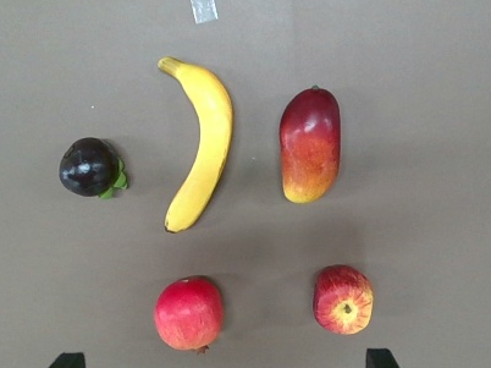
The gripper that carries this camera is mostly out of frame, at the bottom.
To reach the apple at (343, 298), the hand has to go right.
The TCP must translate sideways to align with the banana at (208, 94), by 4.2 cm left.
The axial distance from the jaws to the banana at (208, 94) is 33.4 cm.
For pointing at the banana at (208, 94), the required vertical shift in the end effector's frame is up.
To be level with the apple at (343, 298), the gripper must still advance 33.1 cm.
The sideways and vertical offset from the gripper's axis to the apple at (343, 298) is 10.0 cm right and 9.0 cm down.
